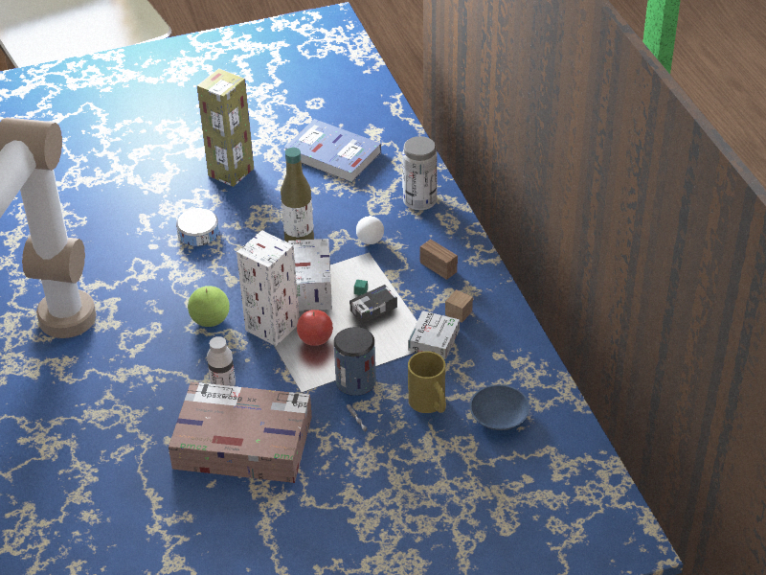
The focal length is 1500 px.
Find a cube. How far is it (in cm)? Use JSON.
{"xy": [459, 306], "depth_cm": 284.0}
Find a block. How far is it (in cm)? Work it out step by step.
Position in the image: (439, 259)
Edge pixels: (420, 248), (457, 270)
Size in the image = √((457 − 420)² + (270 − 248)²) = 43 px
Physical size ≈ 8.5 cm
Distance from the camera = focal length × physical size / size in the image = 1500 × 8.5 / 43 = 296.5 cm
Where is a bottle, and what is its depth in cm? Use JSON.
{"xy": [220, 362], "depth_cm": 269.2}
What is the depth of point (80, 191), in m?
3.172
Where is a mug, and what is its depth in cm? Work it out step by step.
Position in the image: (426, 382)
Edge pixels: (427, 351), (427, 412)
Size in the image = 412 − 351 = 61 px
Physical size ≈ 11.0 cm
Distance from the camera = focal length × physical size / size in the image = 1500 × 11.0 / 61 = 270.5 cm
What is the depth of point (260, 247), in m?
2.724
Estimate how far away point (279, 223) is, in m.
3.083
